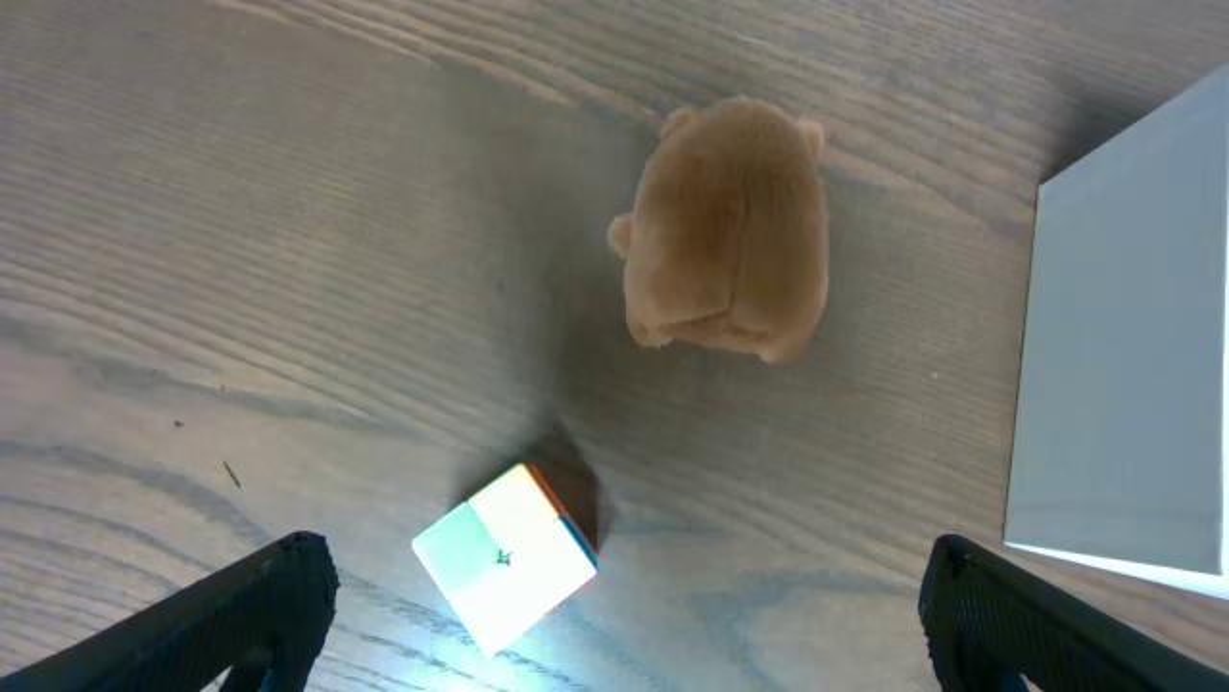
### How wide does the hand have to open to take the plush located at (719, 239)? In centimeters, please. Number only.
9.6

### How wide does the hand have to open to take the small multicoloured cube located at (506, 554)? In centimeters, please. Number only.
5.1

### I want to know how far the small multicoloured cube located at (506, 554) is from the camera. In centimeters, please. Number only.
22.5

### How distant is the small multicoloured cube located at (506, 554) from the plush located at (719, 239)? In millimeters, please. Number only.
138

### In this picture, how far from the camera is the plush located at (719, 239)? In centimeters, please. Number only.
23.0

